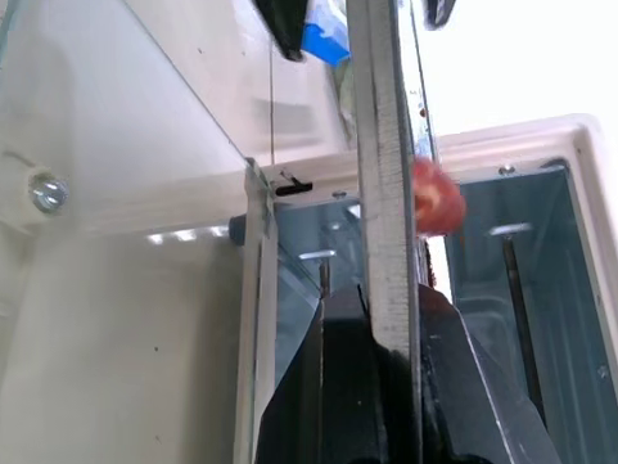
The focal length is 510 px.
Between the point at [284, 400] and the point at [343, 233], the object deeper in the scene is the point at [343, 233].
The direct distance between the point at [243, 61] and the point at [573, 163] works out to 0.27m.
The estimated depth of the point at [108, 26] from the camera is 0.25m.
